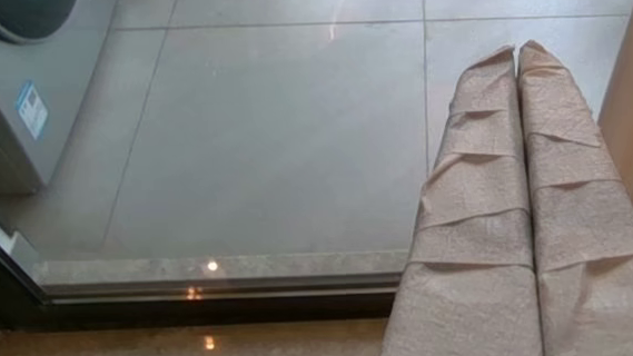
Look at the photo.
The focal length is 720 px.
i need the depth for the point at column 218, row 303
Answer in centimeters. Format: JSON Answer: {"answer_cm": 122.4}
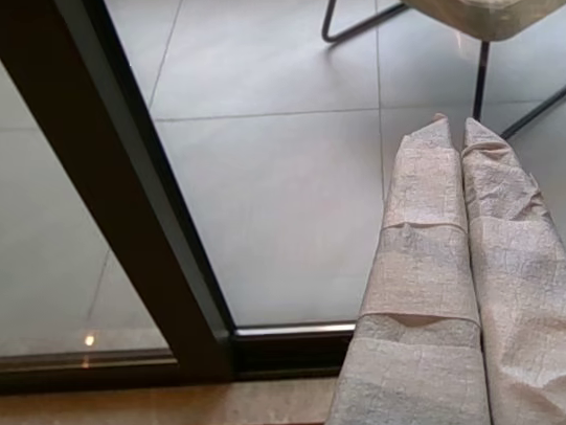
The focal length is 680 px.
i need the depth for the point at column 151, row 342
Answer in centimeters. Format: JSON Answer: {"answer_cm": 124.4}
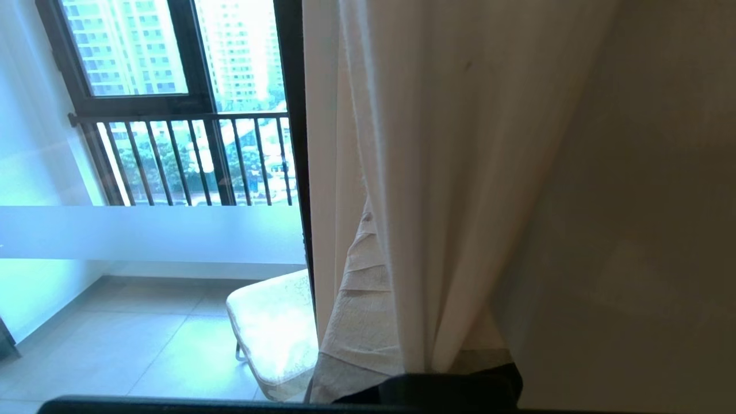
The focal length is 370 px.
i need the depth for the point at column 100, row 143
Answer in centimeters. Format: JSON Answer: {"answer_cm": 191.3}
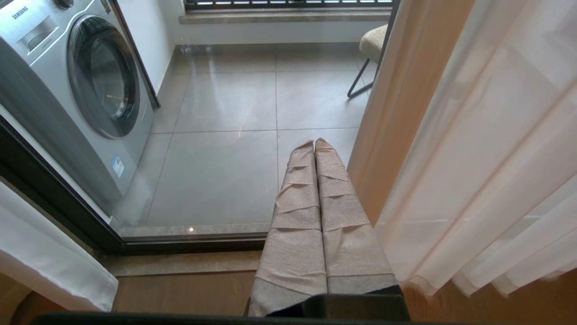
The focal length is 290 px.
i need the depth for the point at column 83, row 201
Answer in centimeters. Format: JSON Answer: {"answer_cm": 89.4}
